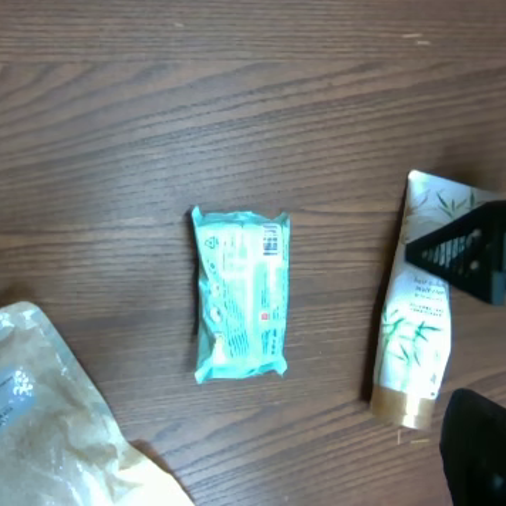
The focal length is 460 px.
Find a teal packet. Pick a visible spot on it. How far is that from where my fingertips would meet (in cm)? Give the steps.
Where the fingertips would meet: at (188, 414), depth: about 9.5 cm
Teal packet: at (242, 240), depth: about 34.8 cm
Ahead = object depth - fingertip depth = 34.8 - 9.5 = 25.3 cm
Right of the fingertips: about 3.8 cm
Down from the fingertips: about -4.2 cm
Total distance = sqrt(ahead^2 + right^2 + down^2) = sqrt(25.3^2 + 3.8^2 + (-4.2)^2) = 25.9 cm
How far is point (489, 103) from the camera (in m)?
0.420
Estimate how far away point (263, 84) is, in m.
0.374
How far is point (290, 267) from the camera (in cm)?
38.3
